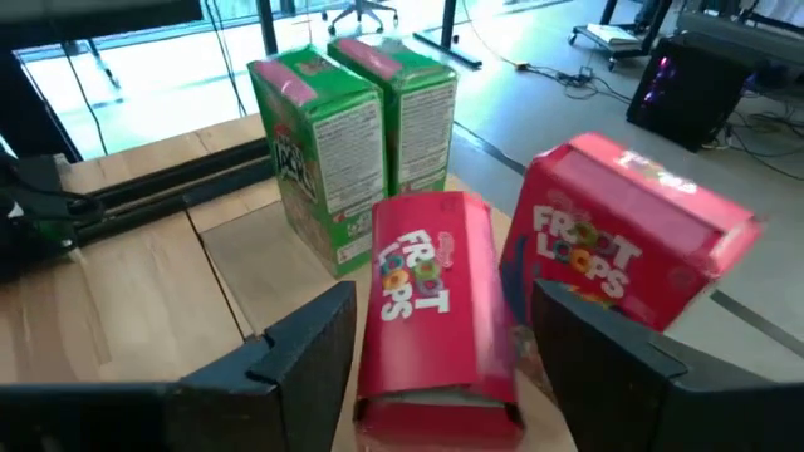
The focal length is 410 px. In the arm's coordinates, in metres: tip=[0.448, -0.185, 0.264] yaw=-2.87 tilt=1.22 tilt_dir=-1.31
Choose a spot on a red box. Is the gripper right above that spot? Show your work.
Red box: pixel (432, 301)
Spot straight below the gripper: (449, 295)
Offset right in the image ≈ -0.005 m
Offset up in the image ≈ -0.007 m
Image right, in the arm's axes = (cos(yaw), sin(yaw)) = (cos(-2.87), sin(-2.87)) = (-0.963, -0.268)
Image up, in the arm's axes = (-sin(yaw), cos(yaw)) = (0.268, -0.963)
Move = offset right × image right + offset up × image up = -0.005 × (-0.963, -0.268) + (-0.007) × (0.268, -0.963) = (0.003, 0.008) m
Goal = tip + move = (0.448, -0.185) + (0.003, 0.008) = (0.451, -0.177) m
Distance to move = √(0.003² + 0.008²) = 0.009 m
Lined up (within 0.02 m)? 0.009 < 0.02, so yes
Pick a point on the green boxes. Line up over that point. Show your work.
Green boxes: pixel (352, 150)
Spot straight below the gripper: (449, 295)
Offset right in the image ≈ -0.039 m
Offset up in the image ≈ 0.109 m
Image right, in the arm's axes = (cos(yaw), sin(yaw)) = (cos(-2.87), sin(-2.87)) = (-0.963, -0.268)
Image up, in the arm's axes = (-sin(yaw), cos(yaw)) = (0.268, -0.963)
Move = offset right × image right + offset up × image up = -0.039 × (-0.963, -0.268) + 0.109 × (0.268, -0.963) = (0.067, -0.095) m
Goal = tip + move = (0.448, -0.185) + (0.067, -0.095) = (0.515, -0.280) m
Distance to move = √(0.067² + (-0.095)²) = 0.116 m
Lined up already (within 0.02 m)? 0.116 ≥ 0.02, so no
